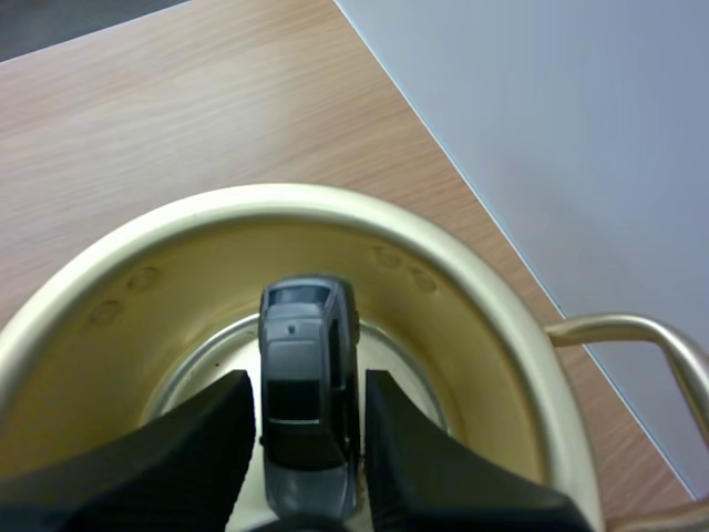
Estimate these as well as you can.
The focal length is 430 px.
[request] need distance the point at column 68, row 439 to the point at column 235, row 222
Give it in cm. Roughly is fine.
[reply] 9 centimetres.
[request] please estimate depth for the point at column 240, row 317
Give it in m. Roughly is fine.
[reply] 0.18 metres.
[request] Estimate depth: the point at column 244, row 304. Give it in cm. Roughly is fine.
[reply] 18 centimetres.
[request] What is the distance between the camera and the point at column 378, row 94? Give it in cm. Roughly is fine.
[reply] 24 centimetres.
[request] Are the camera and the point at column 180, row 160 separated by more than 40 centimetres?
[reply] No.
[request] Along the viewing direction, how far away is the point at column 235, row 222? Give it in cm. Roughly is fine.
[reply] 13 centimetres.
